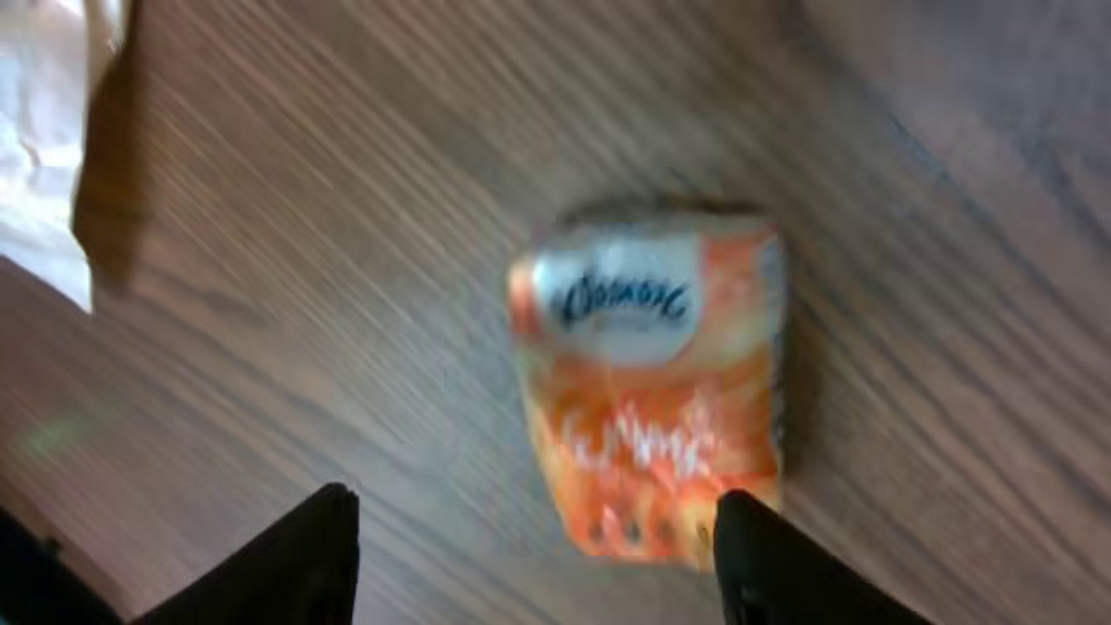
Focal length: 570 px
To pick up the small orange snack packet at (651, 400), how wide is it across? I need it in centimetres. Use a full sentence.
Measured across, the small orange snack packet at (651, 400) comes to 5.3 cm.

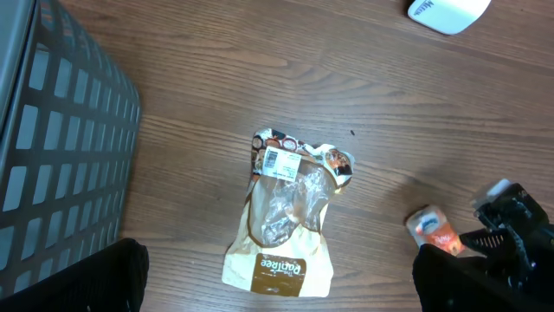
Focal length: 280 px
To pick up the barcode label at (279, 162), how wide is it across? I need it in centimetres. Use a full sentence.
Measured across, the barcode label at (279, 162) comes to 4.8 cm.

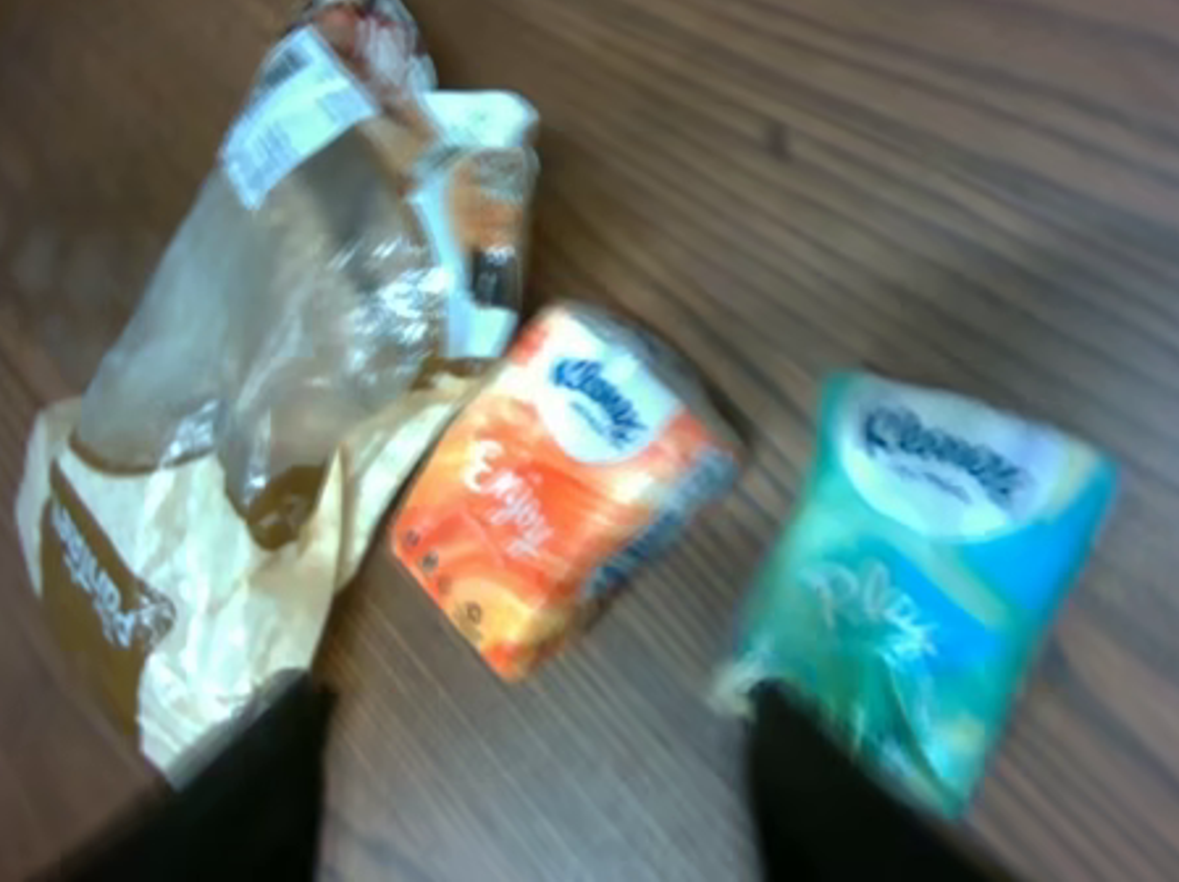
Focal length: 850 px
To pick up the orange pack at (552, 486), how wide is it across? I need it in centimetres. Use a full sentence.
Measured across, the orange pack at (552, 486) comes to 5.2 cm.

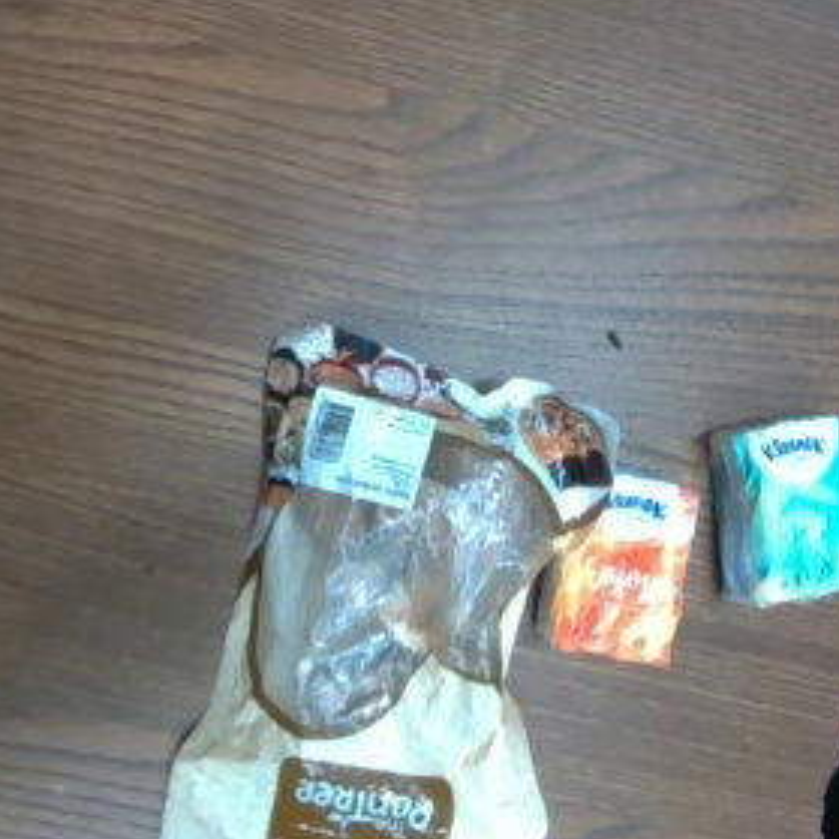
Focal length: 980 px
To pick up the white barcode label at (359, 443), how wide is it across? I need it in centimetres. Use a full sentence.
Measured across, the white barcode label at (359, 443) comes to 4.8 cm.

